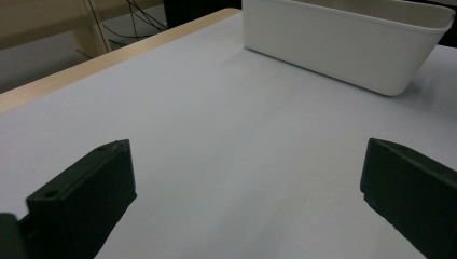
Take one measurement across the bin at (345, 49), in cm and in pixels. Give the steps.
Real span: about 25.7 cm
Opposite edges: (246, 48), (433, 48)
Span in pixels = 433 - 246 = 187 px
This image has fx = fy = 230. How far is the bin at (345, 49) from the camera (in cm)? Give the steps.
Distance from the camera = focal length * real span / span in pixels = 230 * 25.7 / 187 = 31.6 cm
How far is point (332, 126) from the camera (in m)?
0.28
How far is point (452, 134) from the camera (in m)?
0.27
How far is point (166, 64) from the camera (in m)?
0.39
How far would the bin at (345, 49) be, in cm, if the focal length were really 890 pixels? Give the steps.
Distance from the camera = focal length * real span / span in pixels = 890 * 25.7 / 187 = 122.3 cm
